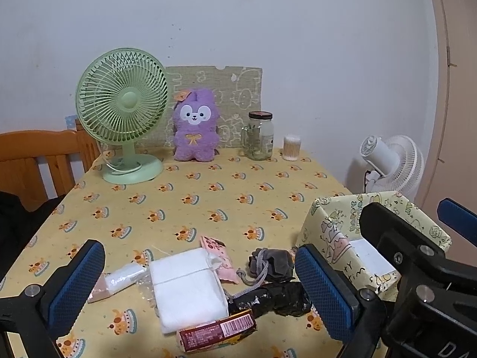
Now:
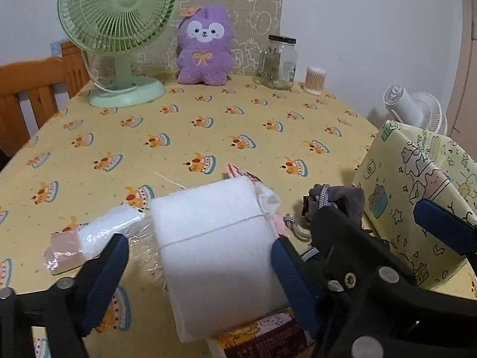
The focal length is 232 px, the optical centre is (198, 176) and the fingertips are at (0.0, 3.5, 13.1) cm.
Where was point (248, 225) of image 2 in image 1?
[200, 274]
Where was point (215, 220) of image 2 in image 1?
[182, 271]
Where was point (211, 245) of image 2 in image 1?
[179, 284]
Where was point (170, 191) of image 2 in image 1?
[161, 256]
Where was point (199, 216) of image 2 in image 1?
[174, 269]
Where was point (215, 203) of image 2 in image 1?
[182, 263]
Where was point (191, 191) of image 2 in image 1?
[170, 257]
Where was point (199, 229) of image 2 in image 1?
[173, 276]
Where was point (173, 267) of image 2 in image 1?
[159, 294]
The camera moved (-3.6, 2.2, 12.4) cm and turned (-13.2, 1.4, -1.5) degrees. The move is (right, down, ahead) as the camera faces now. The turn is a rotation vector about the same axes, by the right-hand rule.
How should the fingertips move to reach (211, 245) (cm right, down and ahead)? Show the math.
Match in image 1: (179, 284)
Lens distortion: too large to triangulate
Depth by eye ≈ 12.1 cm
Right of the camera = (x - centre x) * depth / focal length = (211 - 198) * 12.1 / 232 = 0.7 cm
Down from the camera = (y - centre y) * depth / focal length = (245 - 176) * 12.1 / 232 = 3.6 cm
From the fingertips = (right, down, depth) - fingertips = (0.7, 3.6, 12.1) - (0.0, 3.5, 13.1) = (0.7, 0.1, -1.0) cm
Between the fingers? yes
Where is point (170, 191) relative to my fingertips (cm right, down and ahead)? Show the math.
Match in image 1: (161, 256)
Lens distortion: too large to triangulate
Depth by eye ≈ 23.7 cm
Right of the camera = (x - centre x) * depth / focal length = (170 - 198) * 23.7 / 232 = -2.9 cm
Down from the camera = (y - centre y) * depth / focal length = (191 - 176) * 23.7 / 232 = 1.5 cm
From the fingertips = (right, down, depth) - fingertips = (-2.9, 1.5, 23.7) - (0.0, 3.5, 13.1) = (-2.9, -2.0, 10.6) cm
Between the fingers? no
